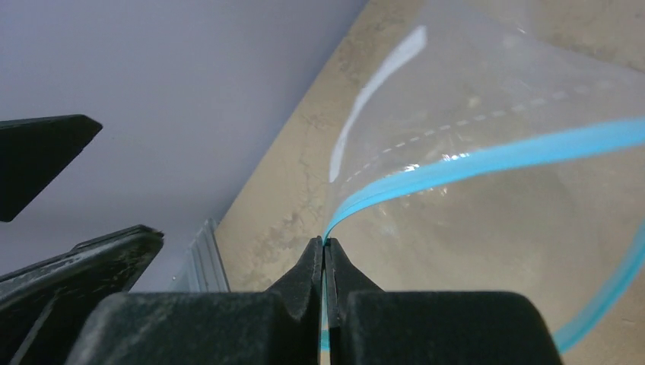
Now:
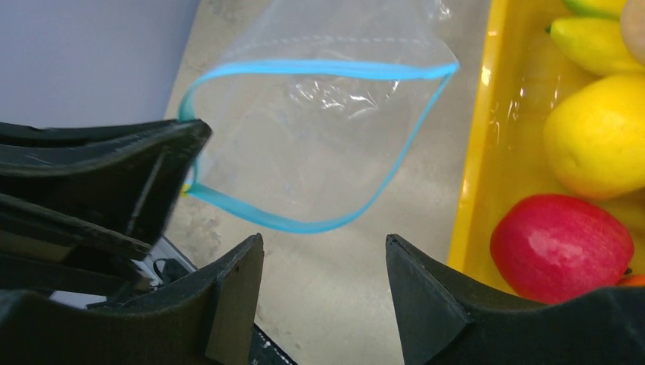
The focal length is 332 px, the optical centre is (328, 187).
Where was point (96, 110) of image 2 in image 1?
[207, 136]
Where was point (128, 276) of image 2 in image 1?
moved
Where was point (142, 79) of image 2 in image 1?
[256, 116]
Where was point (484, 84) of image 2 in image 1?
out of view
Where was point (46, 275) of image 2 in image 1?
moved
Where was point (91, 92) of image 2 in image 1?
[209, 119]
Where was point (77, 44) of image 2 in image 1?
[211, 76]
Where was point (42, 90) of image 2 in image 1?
[170, 110]
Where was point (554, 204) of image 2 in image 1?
out of view
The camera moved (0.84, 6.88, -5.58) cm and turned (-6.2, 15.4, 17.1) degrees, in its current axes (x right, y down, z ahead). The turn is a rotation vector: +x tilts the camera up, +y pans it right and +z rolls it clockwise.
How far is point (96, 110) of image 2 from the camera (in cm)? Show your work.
Same point in image 1: (207, 136)
Lens distortion: small
Corrected for the turn = (207, 136) rotated by (6.2, -15.4, -17.1) degrees = (71, 148)
Parallax in y = 148 - 110 = 38 px
Pixels from centre = 148 - 187 = -39 px
Depth = (focal length * move down - pixels from centre * move ahead) / parallax = (332 * 6.88 - (-39) * (-5.58)) / 38 = (2284.16 - 217.62) / 38 = 2066.54 / 38 = 54.4 cm
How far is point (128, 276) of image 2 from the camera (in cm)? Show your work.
Same point in image 1: it moved, so can't triangulate
Depth: about 16.5 cm
